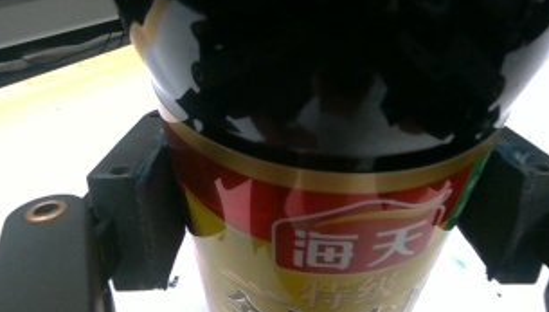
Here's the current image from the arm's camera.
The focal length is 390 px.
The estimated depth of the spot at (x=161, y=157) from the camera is 3.5 inches.
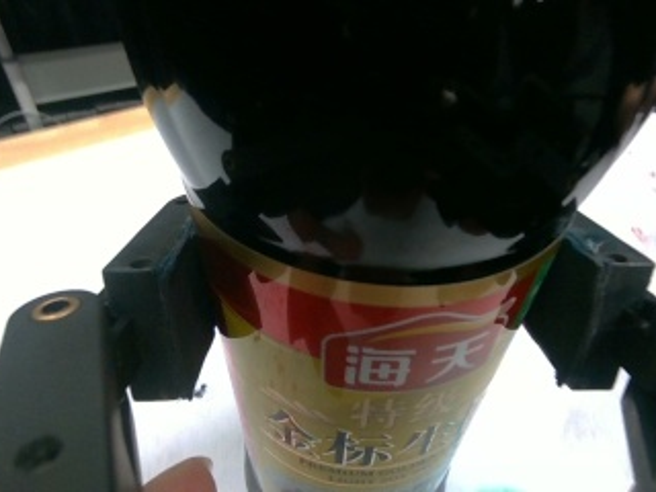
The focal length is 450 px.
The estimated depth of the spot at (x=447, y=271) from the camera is 2.6 inches.
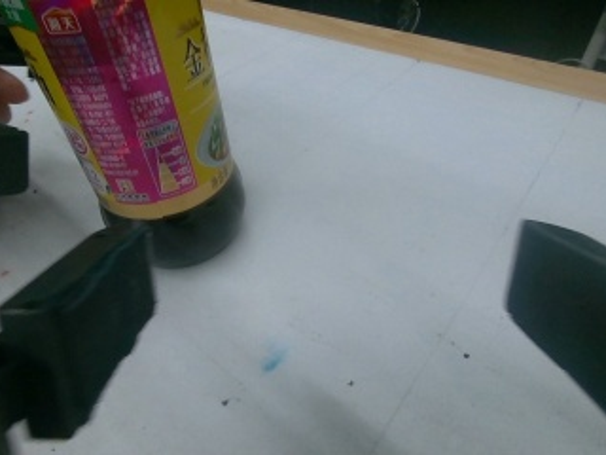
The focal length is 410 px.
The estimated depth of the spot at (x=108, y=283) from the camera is 2.7 inches.
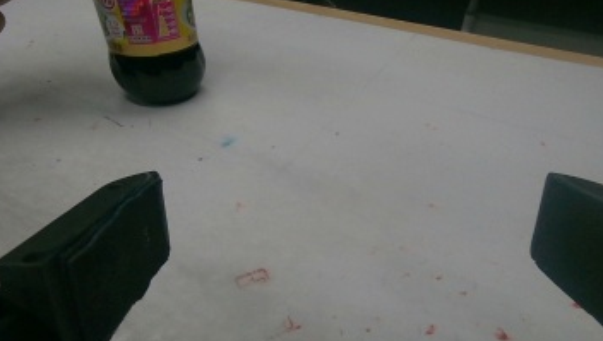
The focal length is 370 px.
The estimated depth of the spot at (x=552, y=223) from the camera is 3.2 inches.
